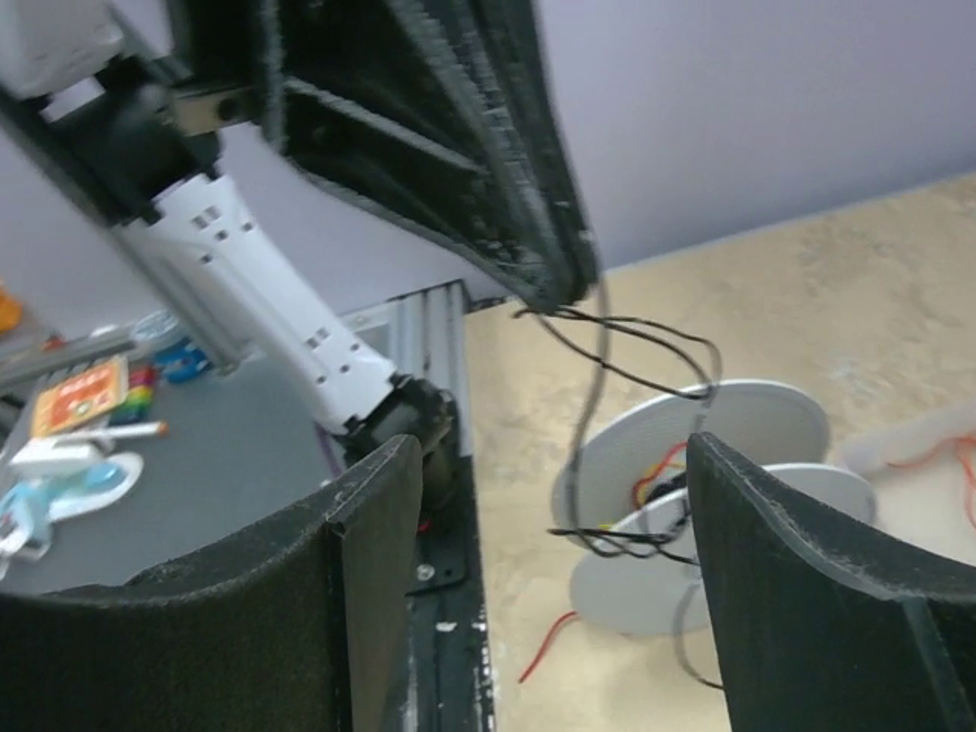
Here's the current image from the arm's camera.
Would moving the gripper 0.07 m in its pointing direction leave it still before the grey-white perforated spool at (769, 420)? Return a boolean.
True
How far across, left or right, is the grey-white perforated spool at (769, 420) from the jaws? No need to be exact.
Right by 13 cm.
